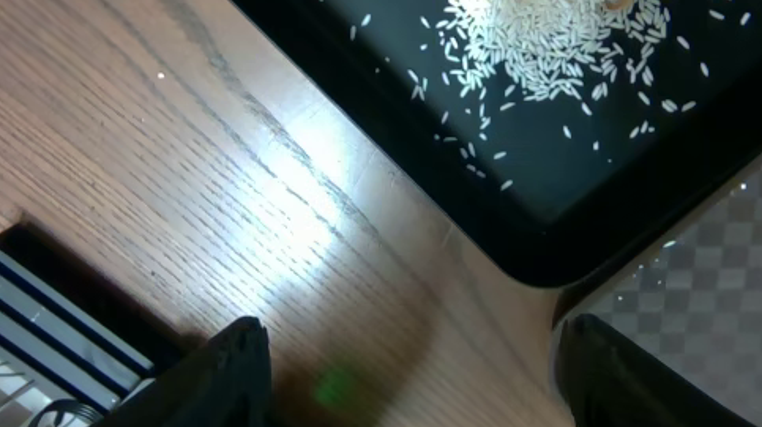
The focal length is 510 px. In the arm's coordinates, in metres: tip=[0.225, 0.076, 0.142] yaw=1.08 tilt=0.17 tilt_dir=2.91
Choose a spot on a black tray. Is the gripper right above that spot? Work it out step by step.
Black tray: at (590, 202)
Going straight down, the gripper lands at: (424, 142)
Gap right in the picture ≈ 0.079 m
Gap up in the picture ≈ -0.027 m
Picture right, in the arm's axes = (cos(yaw), sin(yaw)) = (cos(1.08), sin(1.08)) = (0.471, 0.882)
Picture up, in the arm's axes = (-sin(yaw), cos(yaw)) = (-0.882, 0.471)
Move = gap right · picture right + gap up · picture up = 0.079 · (0.471, 0.882) + (-0.027) · (-0.882, 0.471) = (0.061, 0.057) m
Target = tip + move = (0.225, 0.076) + (0.061, 0.057) = (0.286, 0.133) m
Distance to move = √(0.061² + 0.057²) = 0.083 m
Lined up (within 0.02 m)? 0.083 ≥ 0.02, so no
